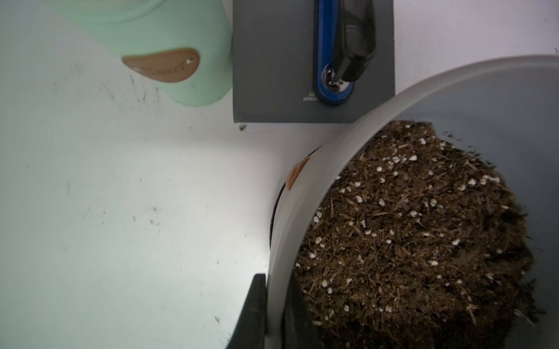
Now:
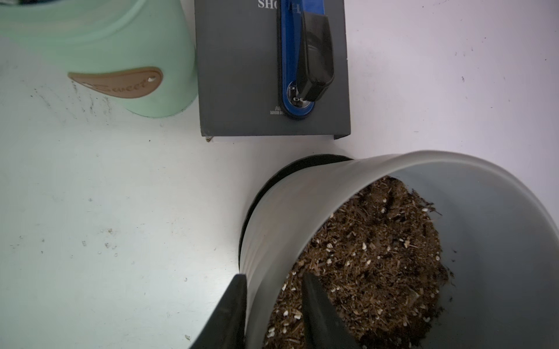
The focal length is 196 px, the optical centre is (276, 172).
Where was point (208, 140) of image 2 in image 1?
[241, 128]
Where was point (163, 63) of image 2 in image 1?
[200, 45]
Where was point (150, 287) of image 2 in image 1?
[185, 265]
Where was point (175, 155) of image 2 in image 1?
[211, 141]
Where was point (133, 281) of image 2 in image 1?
[172, 257]
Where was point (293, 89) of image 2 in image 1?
[328, 72]
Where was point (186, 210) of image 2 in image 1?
[220, 194]
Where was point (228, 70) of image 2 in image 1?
[262, 54]
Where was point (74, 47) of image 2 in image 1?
[123, 25]
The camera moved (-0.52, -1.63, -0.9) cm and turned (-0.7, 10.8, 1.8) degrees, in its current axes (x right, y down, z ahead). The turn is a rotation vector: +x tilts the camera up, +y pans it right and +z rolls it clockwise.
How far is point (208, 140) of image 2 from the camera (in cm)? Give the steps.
Same point in image 1: (241, 128)
Lens distortion: small
Corrected for the turn = (241, 128) rotated by (0.7, -10.8, -1.8) degrees = (199, 125)
Shift in y = 125 - 140 = -15 px
Pixels from centre = 125 - 172 = -47 px
Depth = (focal length × move down - pixels from centre × move ahead) / shift = (196 × (-1.63) - (-47) × (-0.9)) / (-15) = (-319.48 - 42.3) / (-15) = -361.78 / (-15) = 24.1 cm
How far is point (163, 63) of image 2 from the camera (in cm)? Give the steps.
Same point in image 1: (200, 45)
Lens distortion: small, but non-square pixels can throw off triangulation
Estimated depth ≈ 14.9 cm
